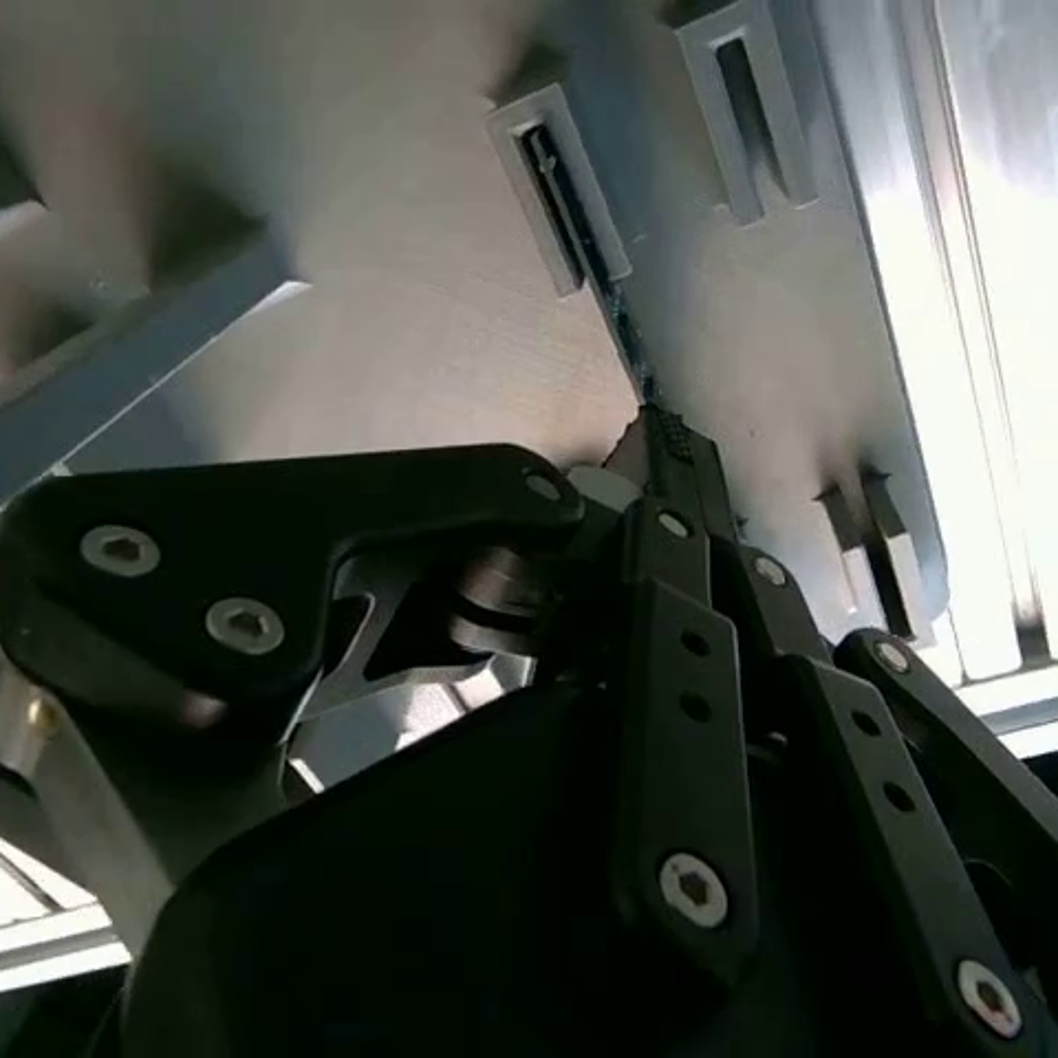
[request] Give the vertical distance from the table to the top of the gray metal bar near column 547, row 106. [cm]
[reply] 2.5cm.
